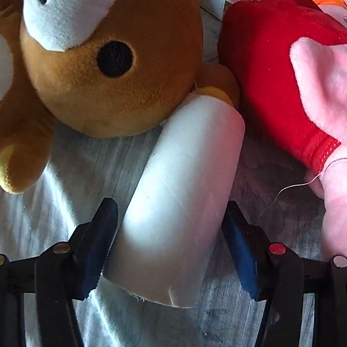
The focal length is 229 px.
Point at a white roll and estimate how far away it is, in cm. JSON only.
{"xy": [182, 192], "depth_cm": 9.7}
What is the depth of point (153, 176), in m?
0.107
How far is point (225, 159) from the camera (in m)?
0.110
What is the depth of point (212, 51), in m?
0.217
